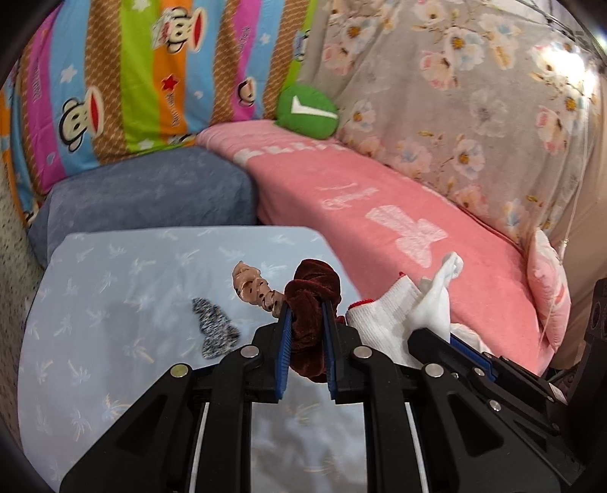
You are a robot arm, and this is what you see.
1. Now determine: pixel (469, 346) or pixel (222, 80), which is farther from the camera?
pixel (222, 80)
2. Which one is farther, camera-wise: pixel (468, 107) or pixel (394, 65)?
pixel (394, 65)
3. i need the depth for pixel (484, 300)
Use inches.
18 in
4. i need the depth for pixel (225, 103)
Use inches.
33 in
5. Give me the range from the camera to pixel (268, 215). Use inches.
31 in
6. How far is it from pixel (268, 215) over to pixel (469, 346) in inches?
29 in
